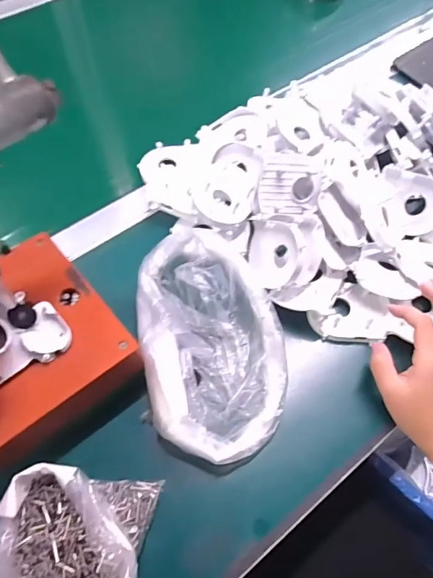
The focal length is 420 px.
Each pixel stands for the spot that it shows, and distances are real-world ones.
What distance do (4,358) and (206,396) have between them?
17.0 cm

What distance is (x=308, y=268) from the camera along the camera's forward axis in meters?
0.416

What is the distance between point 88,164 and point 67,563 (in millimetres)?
895

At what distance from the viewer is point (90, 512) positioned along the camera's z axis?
30.4cm

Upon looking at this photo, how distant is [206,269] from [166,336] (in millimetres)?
81

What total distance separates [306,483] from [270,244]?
0.770 ft

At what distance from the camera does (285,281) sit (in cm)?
40.7

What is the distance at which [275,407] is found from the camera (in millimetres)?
377

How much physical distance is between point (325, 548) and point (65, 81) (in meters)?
0.951

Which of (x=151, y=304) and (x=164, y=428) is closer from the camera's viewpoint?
(x=164, y=428)

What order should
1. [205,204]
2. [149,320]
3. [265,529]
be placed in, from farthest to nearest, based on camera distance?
[205,204], [149,320], [265,529]

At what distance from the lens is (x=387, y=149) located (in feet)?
1.631

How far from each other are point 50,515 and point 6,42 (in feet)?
2.752

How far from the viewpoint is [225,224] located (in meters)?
0.461

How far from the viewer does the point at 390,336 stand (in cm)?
41.4

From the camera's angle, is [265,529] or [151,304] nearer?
[265,529]

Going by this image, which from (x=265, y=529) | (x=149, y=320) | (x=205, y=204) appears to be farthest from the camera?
(x=205, y=204)

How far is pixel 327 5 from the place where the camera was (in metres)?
0.762

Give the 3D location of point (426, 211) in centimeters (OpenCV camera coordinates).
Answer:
(23.7, -8.6, 46.9)

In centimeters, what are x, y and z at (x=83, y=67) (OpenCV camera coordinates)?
(-25.3, -42.2, 89.0)

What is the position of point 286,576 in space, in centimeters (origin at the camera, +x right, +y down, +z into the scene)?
(8.2, 34.0, 46.2)

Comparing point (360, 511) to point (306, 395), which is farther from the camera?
point (360, 511)

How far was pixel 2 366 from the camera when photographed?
0.327m
